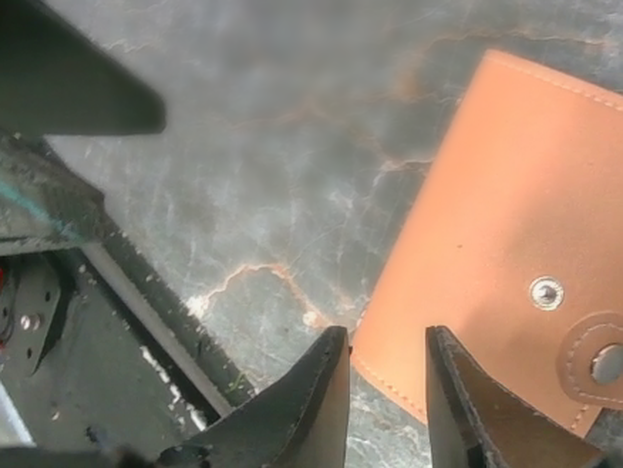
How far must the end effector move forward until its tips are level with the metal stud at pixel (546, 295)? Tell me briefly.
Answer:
Estimated 15 millimeters.
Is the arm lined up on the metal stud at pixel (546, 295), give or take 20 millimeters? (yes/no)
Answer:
No.
